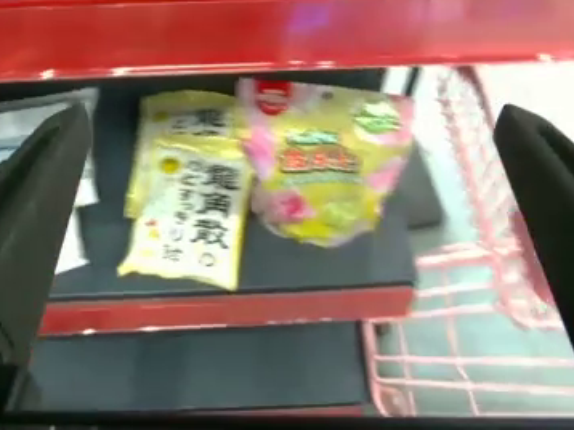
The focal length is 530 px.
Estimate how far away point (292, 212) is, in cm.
57.4
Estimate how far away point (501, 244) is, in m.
0.461
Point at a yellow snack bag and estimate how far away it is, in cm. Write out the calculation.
Pixel: (324, 133)
Edges: (249, 159), (399, 172)
Size in the image = √((399 − 249)² + (172 − 159)²) = 151 px
Actual size ≈ 15.1 cm
Depth = focal length × actual size / size in the image = 530 × 15.1 / 151 = 53.0 cm
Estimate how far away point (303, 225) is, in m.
0.583
